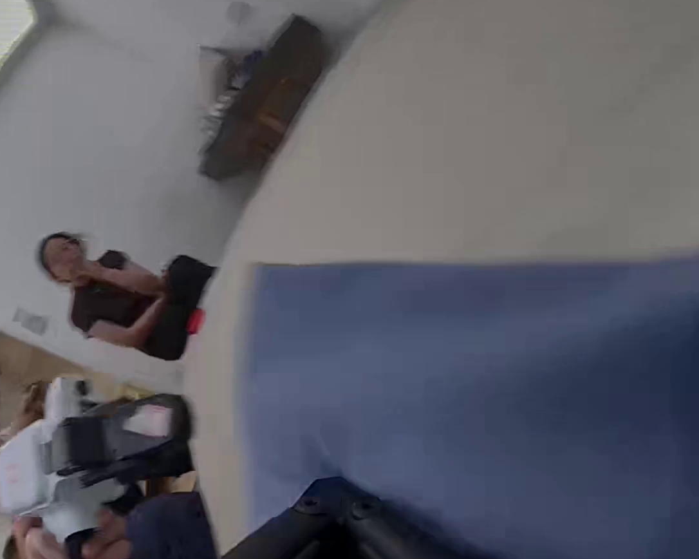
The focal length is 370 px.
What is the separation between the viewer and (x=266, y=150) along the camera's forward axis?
1.559 metres

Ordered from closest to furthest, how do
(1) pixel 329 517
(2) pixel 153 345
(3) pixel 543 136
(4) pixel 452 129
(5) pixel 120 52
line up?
(1) pixel 329 517, (3) pixel 543 136, (4) pixel 452 129, (2) pixel 153 345, (5) pixel 120 52

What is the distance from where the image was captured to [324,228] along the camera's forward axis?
392 mm

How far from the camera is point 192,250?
6.975 ft

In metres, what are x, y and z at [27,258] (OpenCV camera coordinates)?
(-1.913, -0.205, 1.637)

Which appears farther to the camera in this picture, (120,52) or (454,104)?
(120,52)

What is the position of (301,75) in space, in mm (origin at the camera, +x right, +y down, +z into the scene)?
(-204, -912, 1477)

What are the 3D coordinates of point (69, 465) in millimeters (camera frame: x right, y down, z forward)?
(-191, 119, 176)

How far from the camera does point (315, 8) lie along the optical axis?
1338mm

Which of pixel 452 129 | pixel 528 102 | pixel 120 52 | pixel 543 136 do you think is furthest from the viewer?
pixel 120 52

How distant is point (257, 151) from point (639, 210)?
1658 mm

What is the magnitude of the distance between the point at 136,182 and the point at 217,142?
2.314 ft

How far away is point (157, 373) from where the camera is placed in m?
2.032

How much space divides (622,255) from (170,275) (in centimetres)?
139.3

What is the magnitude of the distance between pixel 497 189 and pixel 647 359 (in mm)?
127

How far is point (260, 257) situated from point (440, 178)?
0.422 meters

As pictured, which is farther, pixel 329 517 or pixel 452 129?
pixel 452 129

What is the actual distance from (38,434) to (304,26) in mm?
1752

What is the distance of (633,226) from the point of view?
110mm

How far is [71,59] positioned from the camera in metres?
1.578

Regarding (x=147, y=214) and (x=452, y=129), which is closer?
(x=452, y=129)

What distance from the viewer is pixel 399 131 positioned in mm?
342

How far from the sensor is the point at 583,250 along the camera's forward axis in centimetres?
12.5
